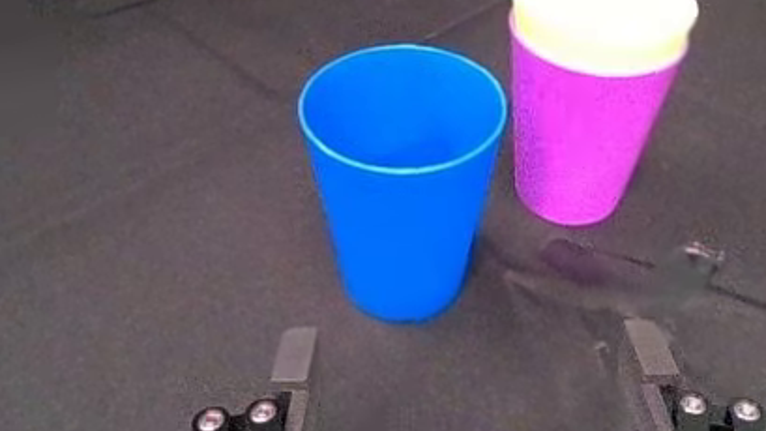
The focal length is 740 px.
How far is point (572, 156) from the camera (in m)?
0.269
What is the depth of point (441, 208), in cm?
21.7
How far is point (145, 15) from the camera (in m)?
0.417
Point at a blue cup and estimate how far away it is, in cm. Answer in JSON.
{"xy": [401, 177], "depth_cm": 20.2}
